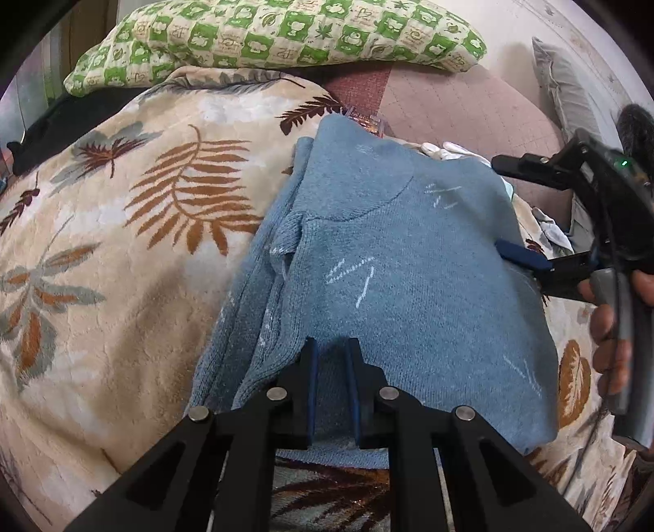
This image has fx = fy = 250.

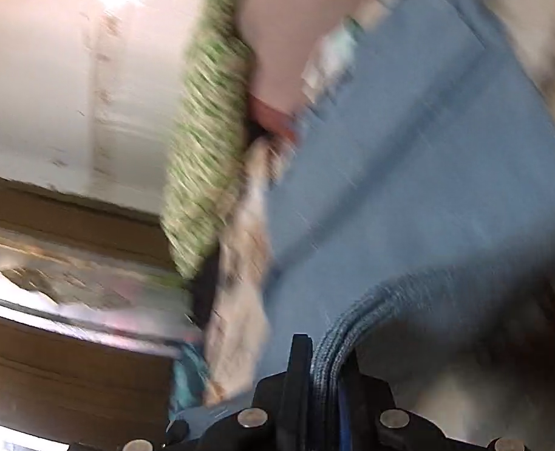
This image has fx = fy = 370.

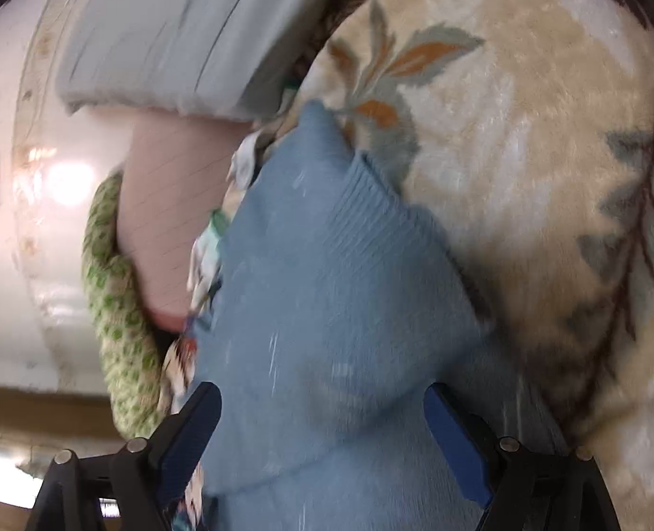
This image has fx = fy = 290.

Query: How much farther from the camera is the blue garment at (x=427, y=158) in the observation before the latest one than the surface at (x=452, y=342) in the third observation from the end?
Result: 15.4 centimetres.
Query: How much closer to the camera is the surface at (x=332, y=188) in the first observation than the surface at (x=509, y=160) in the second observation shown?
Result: 4.1 centimetres.
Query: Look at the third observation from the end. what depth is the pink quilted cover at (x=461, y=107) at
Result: 28.6 centimetres.
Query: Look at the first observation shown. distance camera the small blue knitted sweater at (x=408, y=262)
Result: 14.8 centimetres.
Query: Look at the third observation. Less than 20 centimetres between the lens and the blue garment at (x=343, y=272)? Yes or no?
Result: Yes.
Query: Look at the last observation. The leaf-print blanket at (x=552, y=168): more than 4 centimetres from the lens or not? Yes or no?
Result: Yes.
